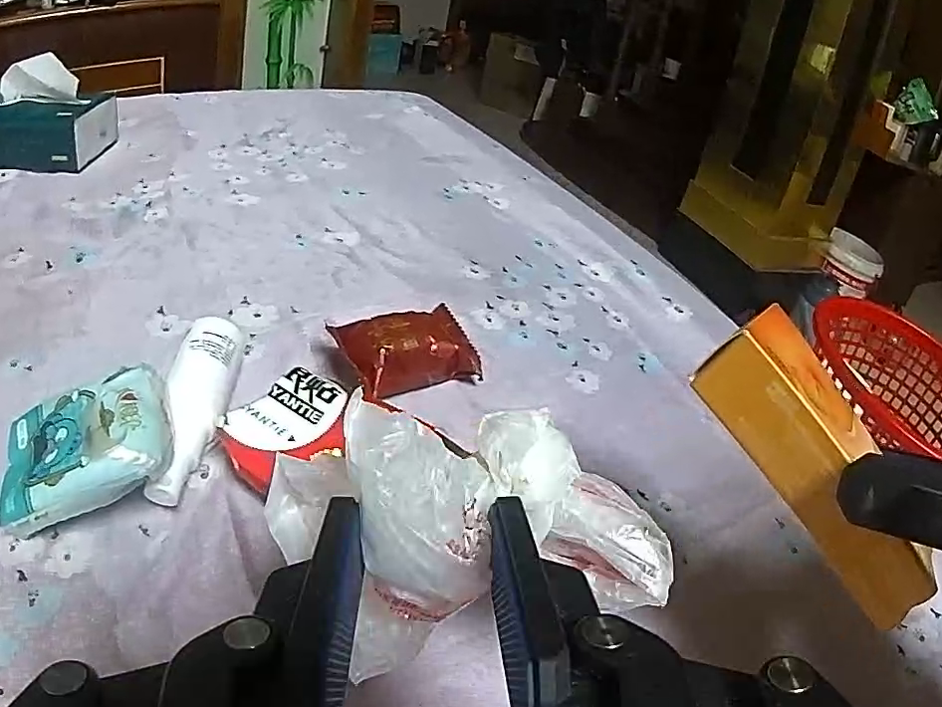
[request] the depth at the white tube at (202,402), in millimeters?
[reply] 242
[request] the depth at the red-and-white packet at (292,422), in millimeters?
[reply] 234
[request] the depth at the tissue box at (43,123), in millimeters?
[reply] 430
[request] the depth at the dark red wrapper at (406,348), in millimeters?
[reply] 285
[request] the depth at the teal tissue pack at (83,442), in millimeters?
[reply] 197
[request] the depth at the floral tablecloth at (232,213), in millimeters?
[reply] 431
